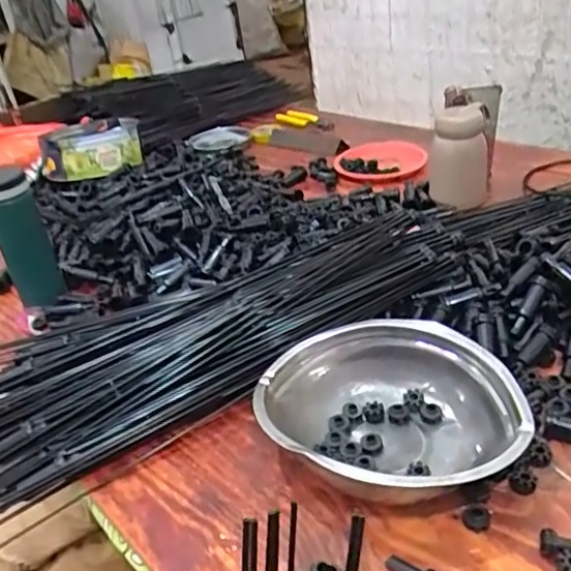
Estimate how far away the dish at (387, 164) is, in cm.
106.5
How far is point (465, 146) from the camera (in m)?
0.859
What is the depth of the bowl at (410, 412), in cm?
51.1
